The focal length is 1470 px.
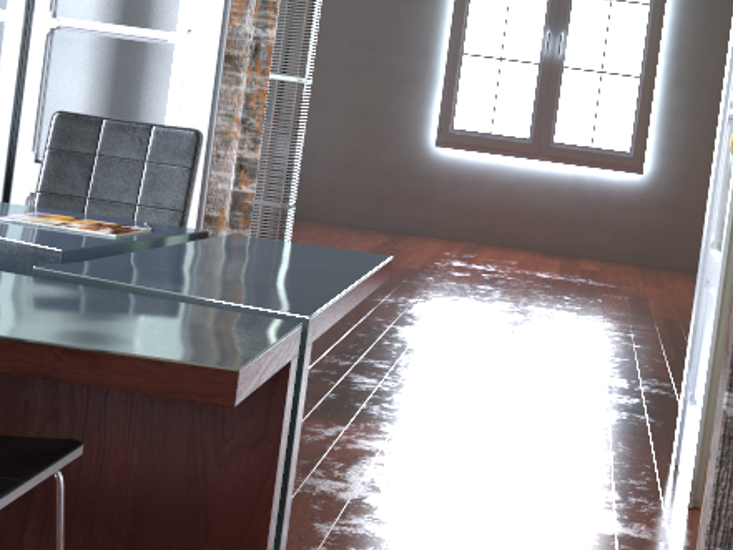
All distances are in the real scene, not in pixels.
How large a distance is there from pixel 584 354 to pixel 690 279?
3.92 metres

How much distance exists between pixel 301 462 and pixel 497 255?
628 cm

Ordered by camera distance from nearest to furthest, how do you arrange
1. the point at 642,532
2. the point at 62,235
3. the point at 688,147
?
the point at 62,235 < the point at 642,532 < the point at 688,147

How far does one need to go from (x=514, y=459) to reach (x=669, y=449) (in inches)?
26.8

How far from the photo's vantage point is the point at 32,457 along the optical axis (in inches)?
94.2

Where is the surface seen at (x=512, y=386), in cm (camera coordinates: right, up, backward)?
(58, -44, -581)

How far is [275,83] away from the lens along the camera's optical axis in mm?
4605

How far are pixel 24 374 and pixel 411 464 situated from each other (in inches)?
89.4

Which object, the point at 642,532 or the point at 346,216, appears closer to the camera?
the point at 642,532

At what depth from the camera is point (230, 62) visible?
4.66 m

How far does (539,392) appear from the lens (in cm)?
574

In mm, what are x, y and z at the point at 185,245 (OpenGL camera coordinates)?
(-436, 76, -3657)

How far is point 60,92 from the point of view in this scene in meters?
5.12

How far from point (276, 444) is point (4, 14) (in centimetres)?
253

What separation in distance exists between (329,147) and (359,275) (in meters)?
7.85

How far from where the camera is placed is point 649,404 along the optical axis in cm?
576

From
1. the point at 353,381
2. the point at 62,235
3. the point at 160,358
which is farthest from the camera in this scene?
the point at 353,381

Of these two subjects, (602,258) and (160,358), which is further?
(602,258)

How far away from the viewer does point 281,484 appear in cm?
286

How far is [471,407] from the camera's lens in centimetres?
533

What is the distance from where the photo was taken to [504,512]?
406cm

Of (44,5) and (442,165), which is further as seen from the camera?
(442,165)

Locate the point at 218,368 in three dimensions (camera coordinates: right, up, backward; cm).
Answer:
(-22, -14, -228)
